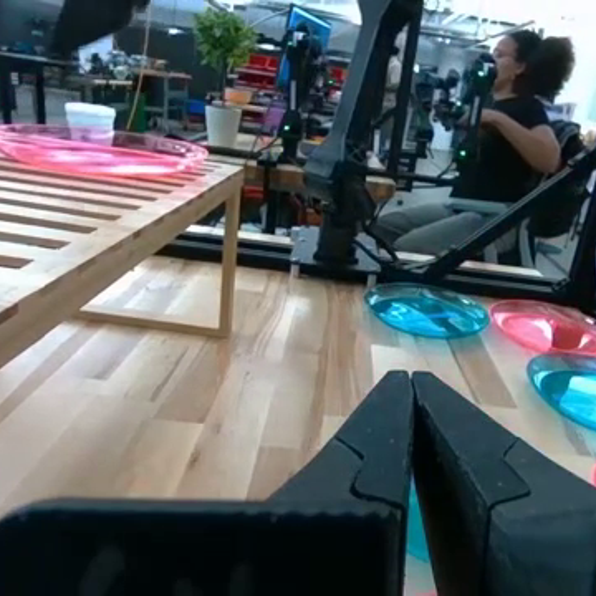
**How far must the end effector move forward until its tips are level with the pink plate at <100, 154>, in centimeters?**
30.6

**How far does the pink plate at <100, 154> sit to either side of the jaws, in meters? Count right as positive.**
-0.206

